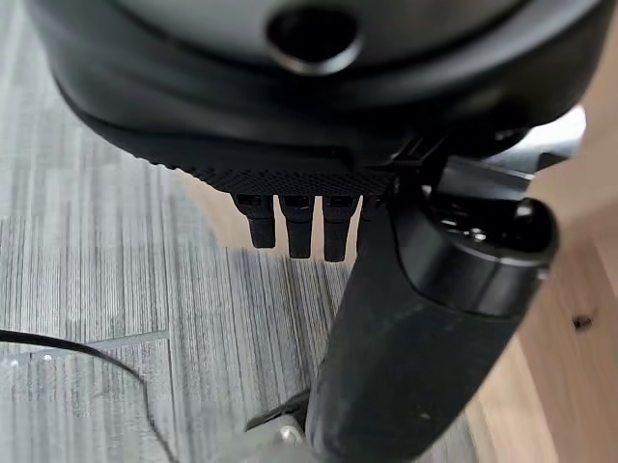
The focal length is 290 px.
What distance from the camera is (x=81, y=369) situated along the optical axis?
47.9 centimetres

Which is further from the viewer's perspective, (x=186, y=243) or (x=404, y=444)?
(x=186, y=243)

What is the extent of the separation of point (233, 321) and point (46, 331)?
0.304m

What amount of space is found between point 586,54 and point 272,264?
541mm

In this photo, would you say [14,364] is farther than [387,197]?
Yes

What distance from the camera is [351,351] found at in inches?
2.46

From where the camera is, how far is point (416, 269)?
0.160 feet

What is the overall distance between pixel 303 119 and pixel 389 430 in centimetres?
6.8

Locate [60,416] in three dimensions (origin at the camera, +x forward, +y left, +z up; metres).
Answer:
(0.459, 0.417, -0.277)

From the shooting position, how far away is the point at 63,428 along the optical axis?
454 millimetres

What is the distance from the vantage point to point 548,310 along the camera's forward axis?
52.0cm

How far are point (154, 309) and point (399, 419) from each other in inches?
21.95

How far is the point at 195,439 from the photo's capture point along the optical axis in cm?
47.4

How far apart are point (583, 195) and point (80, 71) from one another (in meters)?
0.329

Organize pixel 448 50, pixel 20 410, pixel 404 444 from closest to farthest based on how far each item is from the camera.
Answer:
pixel 448 50, pixel 404 444, pixel 20 410

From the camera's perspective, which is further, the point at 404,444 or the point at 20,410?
the point at 20,410

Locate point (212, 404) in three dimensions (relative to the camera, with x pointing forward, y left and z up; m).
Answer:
(0.489, 0.183, -0.271)

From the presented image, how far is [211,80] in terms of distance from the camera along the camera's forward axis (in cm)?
4.6

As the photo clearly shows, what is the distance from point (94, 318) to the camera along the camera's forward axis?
50.2 cm

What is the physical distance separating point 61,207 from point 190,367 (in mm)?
381

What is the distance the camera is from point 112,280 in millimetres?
522

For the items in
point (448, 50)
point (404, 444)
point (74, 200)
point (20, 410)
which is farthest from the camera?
point (74, 200)

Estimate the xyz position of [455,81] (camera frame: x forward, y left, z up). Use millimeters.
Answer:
(46, -21, 25)
